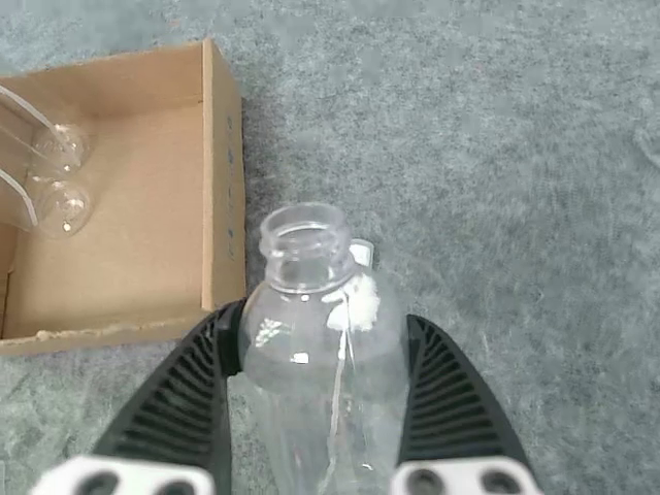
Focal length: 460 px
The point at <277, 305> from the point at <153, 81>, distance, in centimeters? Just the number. 24.2
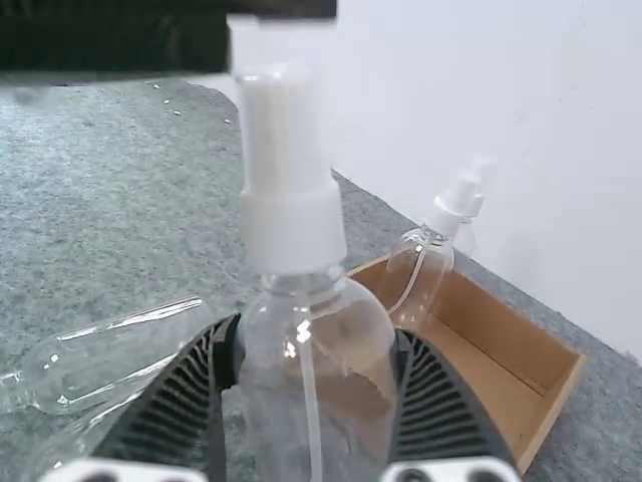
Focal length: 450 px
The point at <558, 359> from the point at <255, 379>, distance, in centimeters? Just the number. 28.8
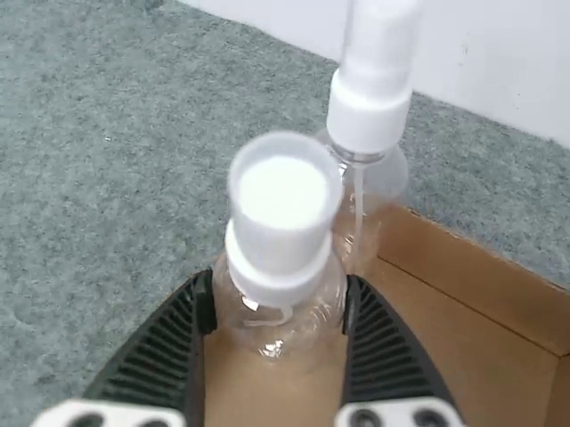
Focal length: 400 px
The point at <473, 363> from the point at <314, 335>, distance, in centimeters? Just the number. 11.1
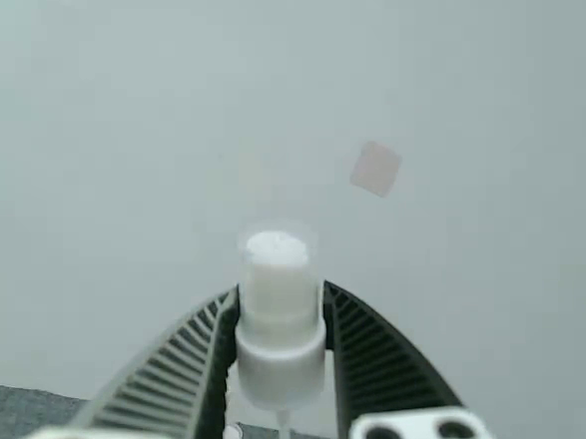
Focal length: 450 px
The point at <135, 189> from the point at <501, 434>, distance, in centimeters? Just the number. 68.1
